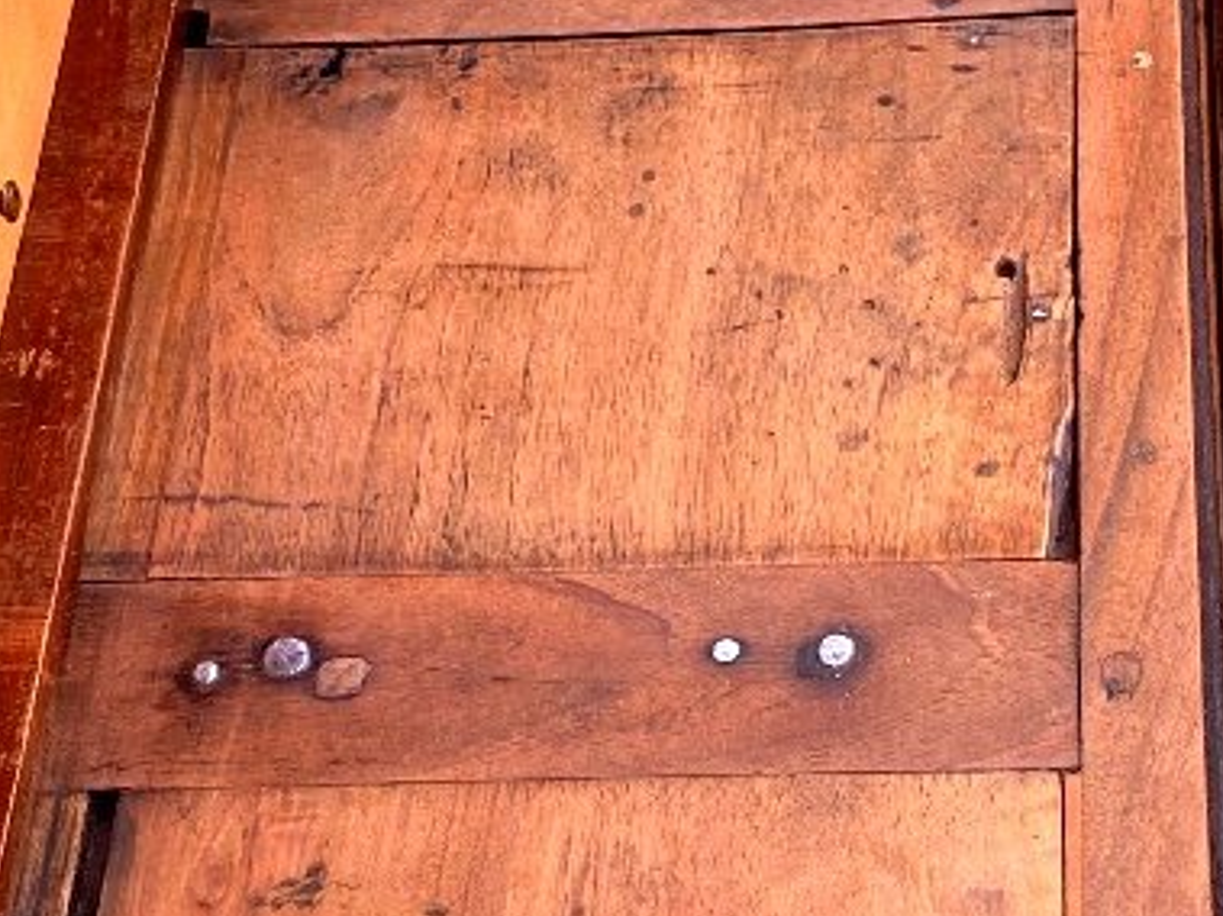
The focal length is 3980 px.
<question>What depth would a depth sensor at the camera report for the horizontal wooden batten near (566, 672)? Answer in feet. Write numbers in words.</question>
<answer>four feet</answer>
<question>What depth would a depth sensor at the camera report for the spot at (550, 795)? Answer in feet. Write numbers in words.</question>
<answer>four feet</answer>
<question>What depth would a depth sensor at the camera report for the spot at (8, 549)? Answer in feet. Write numbers in words.</question>
<answer>four feet</answer>
<question>What depth would a depth sensor at the camera report for the spot at (782, 420)? Answer in feet. Write numbers in words.</question>
<answer>four feet</answer>
<question>What depth would a depth sensor at the camera report for the spot at (356, 482)? Answer in feet. Write numbers in words.</question>
<answer>four feet</answer>
